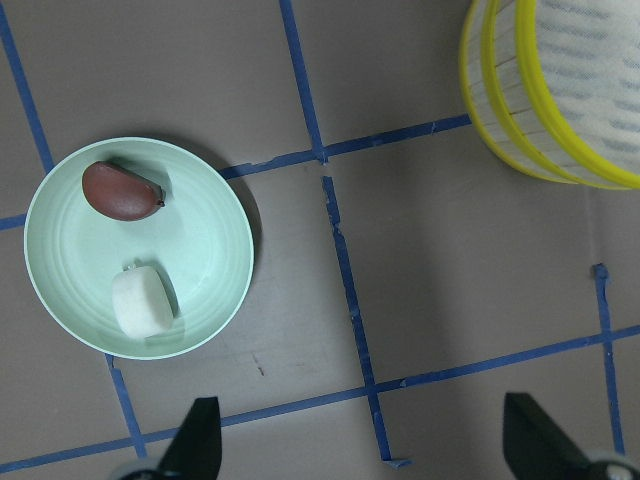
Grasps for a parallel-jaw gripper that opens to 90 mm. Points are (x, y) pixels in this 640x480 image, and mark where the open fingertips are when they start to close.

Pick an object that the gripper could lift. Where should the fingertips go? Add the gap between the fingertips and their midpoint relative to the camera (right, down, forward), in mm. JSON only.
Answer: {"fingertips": [[116, 225], [143, 162]], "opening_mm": 63, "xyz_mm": [-172, -42, 414]}

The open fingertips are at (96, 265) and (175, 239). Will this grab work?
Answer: No

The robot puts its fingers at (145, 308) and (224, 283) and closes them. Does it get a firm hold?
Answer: No

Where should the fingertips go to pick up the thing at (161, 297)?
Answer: [[130, 257], [168, 335]]

